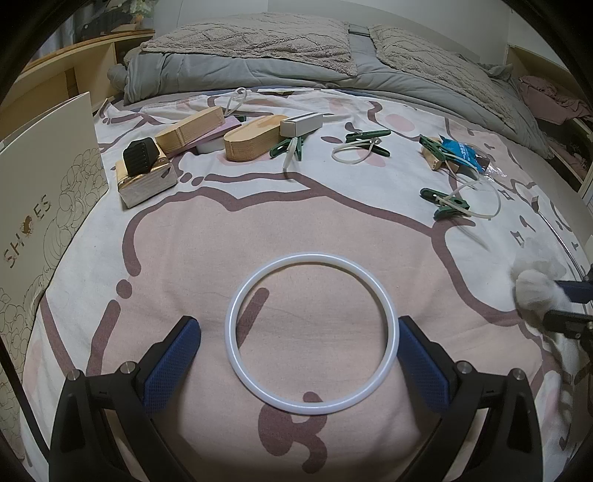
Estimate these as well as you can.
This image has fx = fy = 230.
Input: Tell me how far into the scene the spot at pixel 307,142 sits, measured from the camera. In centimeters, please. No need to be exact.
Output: In this image, the depth of the spot at pixel 307,142 is roughly 23 cm.
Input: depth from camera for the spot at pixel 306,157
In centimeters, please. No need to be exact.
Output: Along the camera's viewing axis, the spot at pixel 306,157 is 21 cm out.
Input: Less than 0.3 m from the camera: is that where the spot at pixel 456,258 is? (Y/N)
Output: Y.
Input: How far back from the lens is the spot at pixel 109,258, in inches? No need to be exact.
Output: The depth of the spot at pixel 109,258 is 5 in.
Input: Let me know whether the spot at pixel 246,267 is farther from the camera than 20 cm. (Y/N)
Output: N.
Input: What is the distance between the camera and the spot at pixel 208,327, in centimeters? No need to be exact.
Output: From the lens, the spot at pixel 208,327 is about 10 cm away.
